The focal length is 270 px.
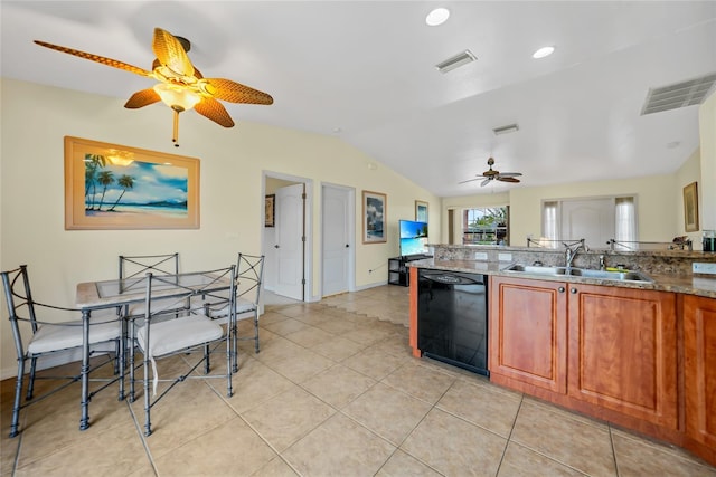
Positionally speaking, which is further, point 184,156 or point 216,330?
point 184,156

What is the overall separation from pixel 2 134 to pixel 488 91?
4.37 meters

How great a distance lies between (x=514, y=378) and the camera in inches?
76.7

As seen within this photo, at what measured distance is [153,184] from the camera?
281cm

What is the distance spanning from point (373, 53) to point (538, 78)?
6.06 feet

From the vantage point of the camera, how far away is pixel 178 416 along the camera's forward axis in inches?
67.3

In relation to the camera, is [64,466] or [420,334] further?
[420,334]

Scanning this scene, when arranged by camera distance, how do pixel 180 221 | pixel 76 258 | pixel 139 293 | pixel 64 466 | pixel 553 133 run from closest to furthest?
pixel 64 466 < pixel 139 293 < pixel 76 258 < pixel 180 221 < pixel 553 133

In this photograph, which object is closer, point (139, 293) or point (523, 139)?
point (139, 293)

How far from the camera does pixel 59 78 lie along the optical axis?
7.30 ft

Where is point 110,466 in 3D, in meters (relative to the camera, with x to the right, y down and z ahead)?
(-1.24, 1.14, 1.34)

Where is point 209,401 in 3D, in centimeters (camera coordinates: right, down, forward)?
(-103, 113, 186)

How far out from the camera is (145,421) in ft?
5.19

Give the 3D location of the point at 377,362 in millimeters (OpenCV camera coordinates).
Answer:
(175, 1112, 2395)

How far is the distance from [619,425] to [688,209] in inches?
198

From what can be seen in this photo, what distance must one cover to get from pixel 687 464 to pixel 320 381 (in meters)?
2.09

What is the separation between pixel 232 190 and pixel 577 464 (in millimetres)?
3870

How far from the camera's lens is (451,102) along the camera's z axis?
125 inches

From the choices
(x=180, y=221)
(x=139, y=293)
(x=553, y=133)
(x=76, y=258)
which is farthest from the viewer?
(x=553, y=133)

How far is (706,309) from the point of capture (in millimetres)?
1306

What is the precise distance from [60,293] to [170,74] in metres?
2.19

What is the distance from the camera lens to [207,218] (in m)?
3.23

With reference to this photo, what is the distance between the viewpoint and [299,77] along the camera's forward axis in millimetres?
2553
